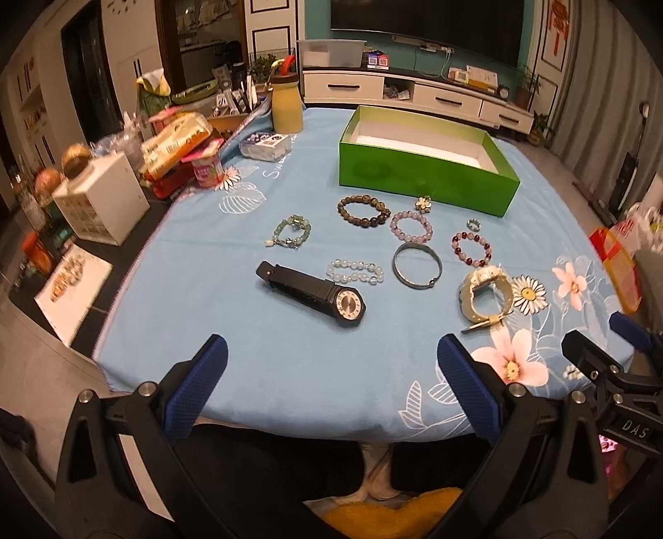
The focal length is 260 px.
Which of the spot at pixel (419, 190) and the spot at pixel (269, 316) is the camera farther from? -> The spot at pixel (419, 190).
How far into the scene is the spot at pixel (455, 332), counting from the camera? (in m) -> 0.225 m.
Taking depth into account, what's the distance between the spot at pixel (294, 124) and the spot at pixel (501, 152)? (in m) -> 0.422 m.
The spot at pixel (237, 139) is how far from the camera? (in m) -> 0.420 m.
Range to the spot at pixel (501, 152)? (in m) -> 0.341 m.
Let me know the depth of the spot at pixel (294, 124). (in m) -> 0.496 m.
Say how far the spot at pixel (419, 190) is from the spot at pixel (455, 332). (in m) -> 0.212 m.
What depth does the camera see the spot at pixel (377, 310) at? (in m) -> 0.243 m.
